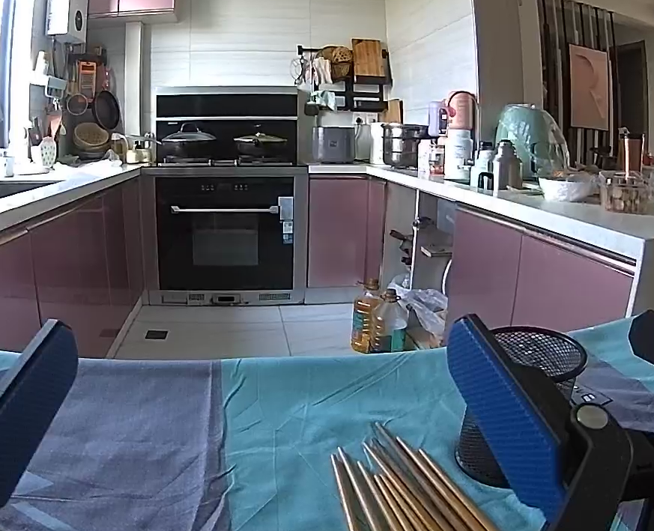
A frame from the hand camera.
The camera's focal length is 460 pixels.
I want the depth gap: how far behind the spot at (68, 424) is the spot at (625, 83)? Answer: Just about 3.13 m.
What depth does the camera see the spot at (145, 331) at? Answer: About 2.16 m.
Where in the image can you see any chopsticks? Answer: (416, 524)
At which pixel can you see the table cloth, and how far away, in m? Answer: (138, 457), 0.31 m
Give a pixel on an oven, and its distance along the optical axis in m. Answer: (226, 232), 2.45 m
